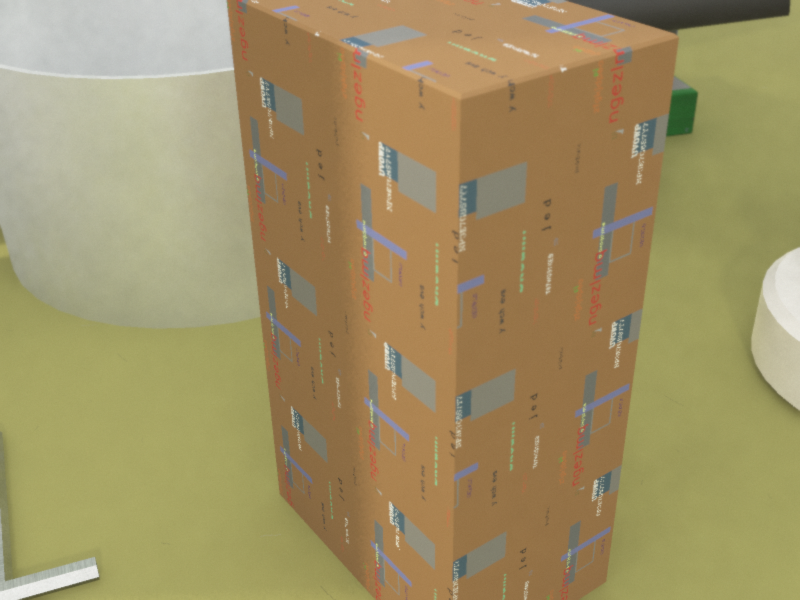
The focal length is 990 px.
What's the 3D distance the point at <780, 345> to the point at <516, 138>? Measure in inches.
I get 8.7 inches.

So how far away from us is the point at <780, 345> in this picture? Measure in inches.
Estimated at 14.9 inches.

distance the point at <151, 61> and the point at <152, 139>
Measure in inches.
My estimate is 7.6 inches.

